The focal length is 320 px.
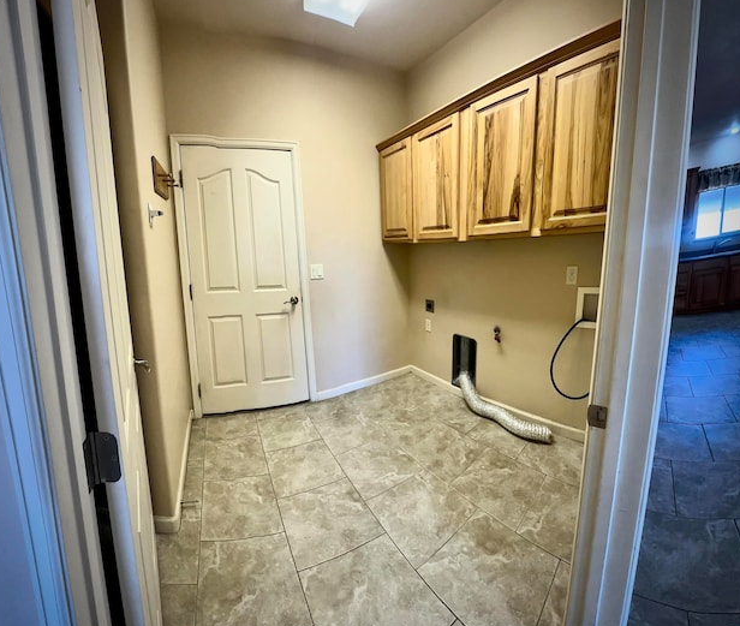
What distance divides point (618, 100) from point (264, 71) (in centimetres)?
262

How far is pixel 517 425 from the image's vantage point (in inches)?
90.0

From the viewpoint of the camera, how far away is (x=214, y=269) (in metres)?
2.53

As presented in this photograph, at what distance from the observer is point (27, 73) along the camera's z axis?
16.2 inches

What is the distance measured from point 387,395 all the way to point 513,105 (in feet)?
7.87

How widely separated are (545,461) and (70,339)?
2353mm

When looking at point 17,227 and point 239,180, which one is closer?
point 17,227

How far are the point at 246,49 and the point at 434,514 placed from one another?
11.0ft

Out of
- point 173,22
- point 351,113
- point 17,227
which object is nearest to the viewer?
point 17,227

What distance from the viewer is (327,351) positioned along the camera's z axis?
116 inches

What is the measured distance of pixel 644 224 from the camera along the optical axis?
0.68 metres

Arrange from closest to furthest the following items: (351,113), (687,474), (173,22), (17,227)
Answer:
(17,227)
(687,474)
(173,22)
(351,113)

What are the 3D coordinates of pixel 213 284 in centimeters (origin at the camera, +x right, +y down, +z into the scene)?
(-126, -23, 254)

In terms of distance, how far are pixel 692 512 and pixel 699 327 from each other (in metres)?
2.50

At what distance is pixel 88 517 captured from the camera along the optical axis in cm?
51

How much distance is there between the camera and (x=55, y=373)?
0.45m

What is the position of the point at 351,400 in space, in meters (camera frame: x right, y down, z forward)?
(-0.17, 0.81, 2.93)

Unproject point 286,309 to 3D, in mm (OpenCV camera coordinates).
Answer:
(-720, -31, 2740)

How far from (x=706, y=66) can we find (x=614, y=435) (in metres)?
2.77

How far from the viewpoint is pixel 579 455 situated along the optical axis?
80.6 inches

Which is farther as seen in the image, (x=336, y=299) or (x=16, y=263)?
(x=336, y=299)

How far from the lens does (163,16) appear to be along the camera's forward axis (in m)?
2.13

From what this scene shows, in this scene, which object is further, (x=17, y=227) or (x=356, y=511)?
(x=356, y=511)
